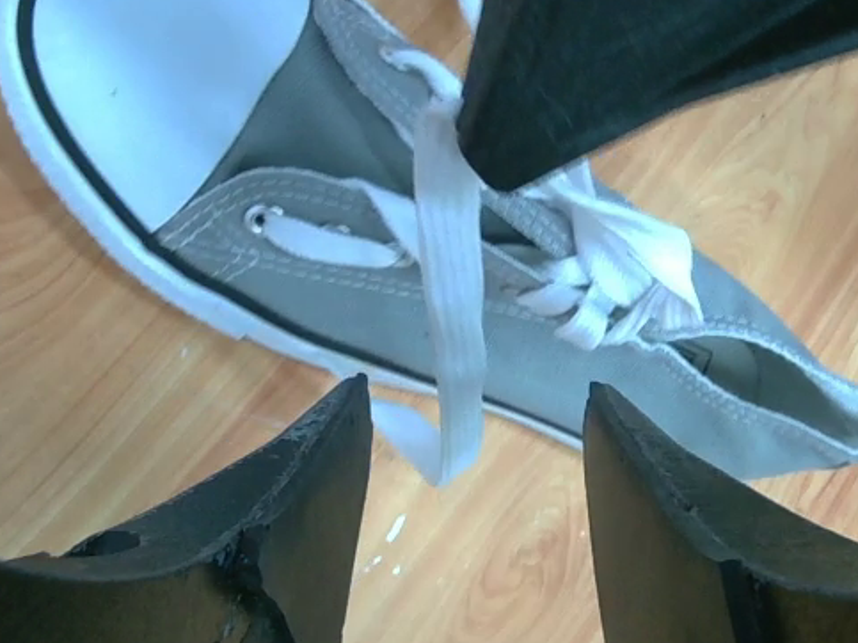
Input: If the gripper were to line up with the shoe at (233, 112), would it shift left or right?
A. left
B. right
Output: A. left
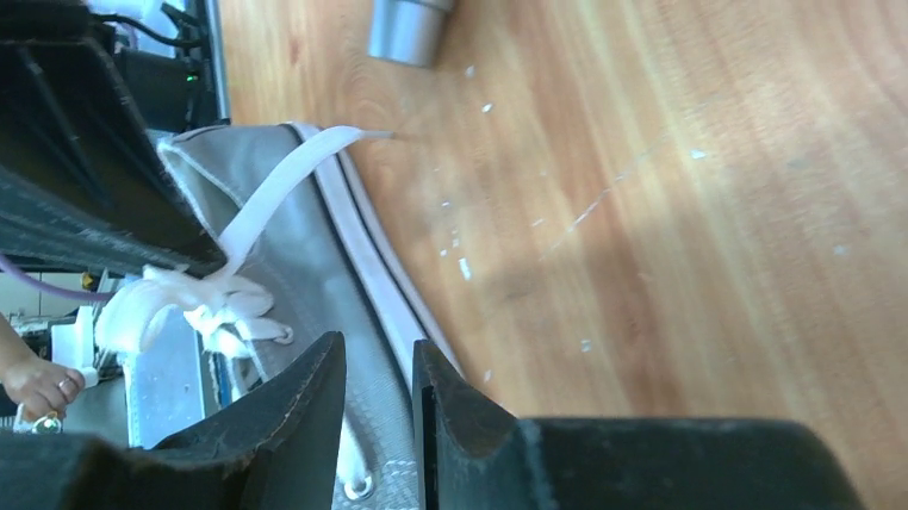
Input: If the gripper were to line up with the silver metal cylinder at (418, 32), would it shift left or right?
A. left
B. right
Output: B. right
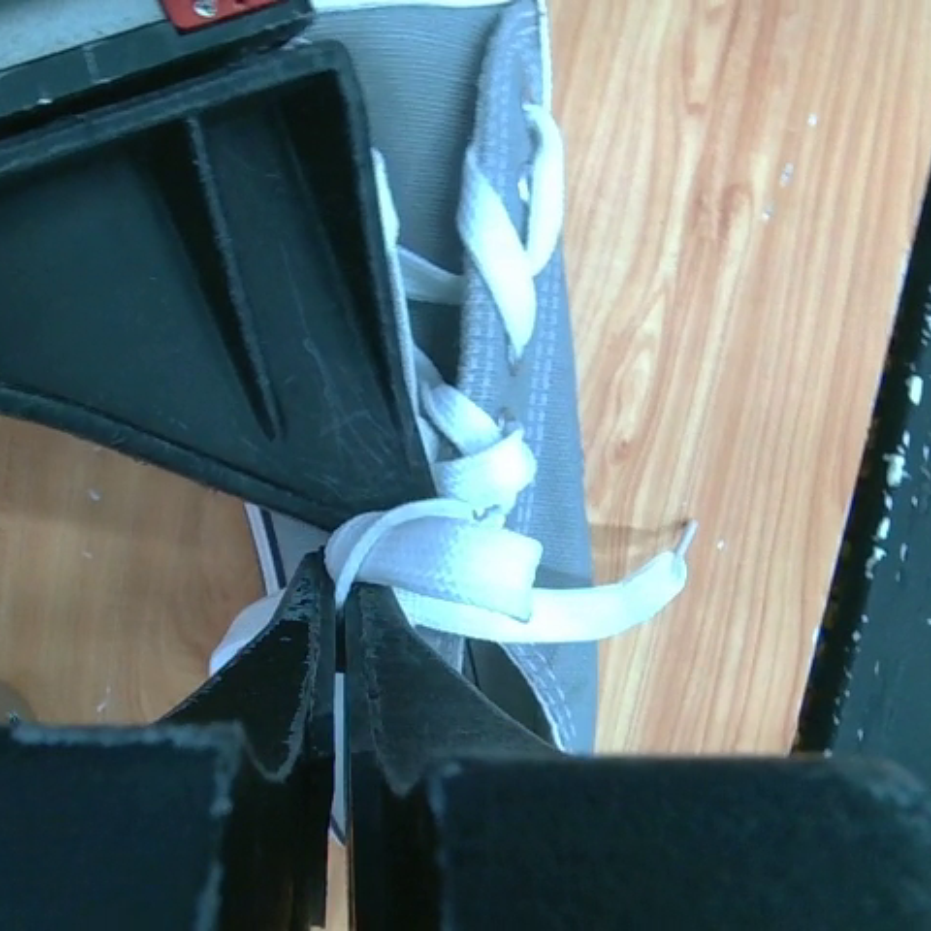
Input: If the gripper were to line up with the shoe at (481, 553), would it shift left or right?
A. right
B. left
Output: A. right
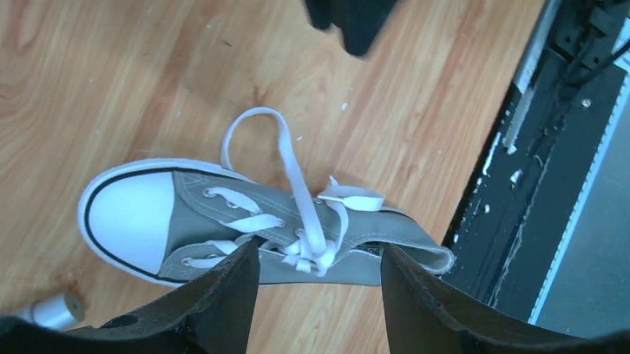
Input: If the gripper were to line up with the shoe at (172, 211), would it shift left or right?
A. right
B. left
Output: B. left
